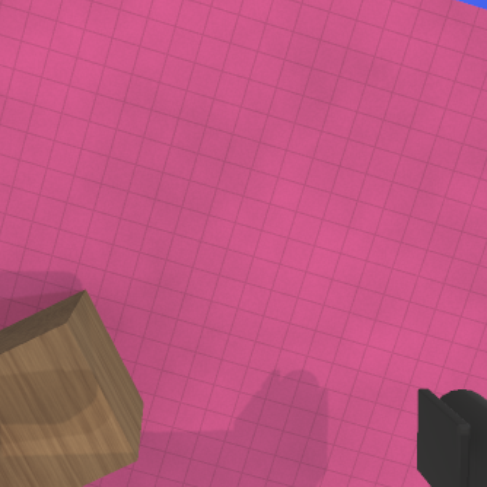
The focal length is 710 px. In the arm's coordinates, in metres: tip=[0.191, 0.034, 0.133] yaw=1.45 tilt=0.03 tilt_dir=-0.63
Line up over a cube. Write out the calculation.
Cube: at (41, 401)
Going straight down, the gripper lands at: (169, 325)
Gap right in the picture ≈ -0.037 m
Gap up in the picture ≈ -0.010 m
Picture right, in the arm's axes = (cos(yaw), sin(yaw)) = (cos(1.45), sin(1.45)) = (0.121, 0.993)
Picture up, in the arm's axes = (-sin(yaw), cos(yaw)) = (-0.993, 0.121)
Move = gap right × picture right + gap up × picture up = -0.037 × (0.121, 0.993) + (-0.010) × (-0.993, 0.121) = (0.005, -0.038) m
Target = tip + move = (0.191, 0.034) + (0.005, -0.038) = (0.196, -0.004) m
Distance to move = √(0.005² + (-0.038)²) = 0.038 m
Lined up before the move (within 0.02 m)? 0.038 ≥ 0.02, so no
